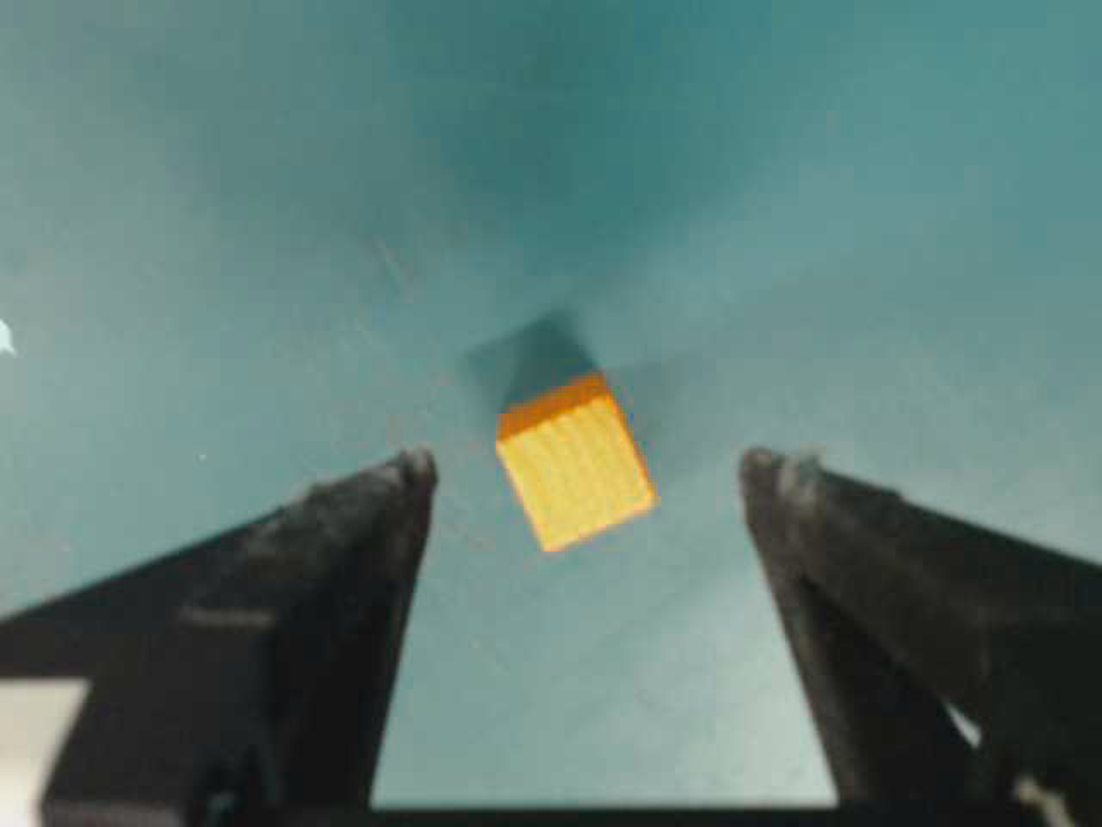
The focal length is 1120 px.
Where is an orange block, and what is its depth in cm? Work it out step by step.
Position in the image: (569, 452)
Edge pixels: (544, 395), (603, 527)
Apparent size = sqrt((603 - 544)^2 + (527 - 395)^2) = 145 px
Actual size ≈ 3.1 cm
Depth = focal length * actual size / apparent size = 1120 * 3.1 / 145 = 23.9 cm
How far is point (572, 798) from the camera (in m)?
0.27
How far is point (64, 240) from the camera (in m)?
0.24
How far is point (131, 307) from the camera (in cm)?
24.1
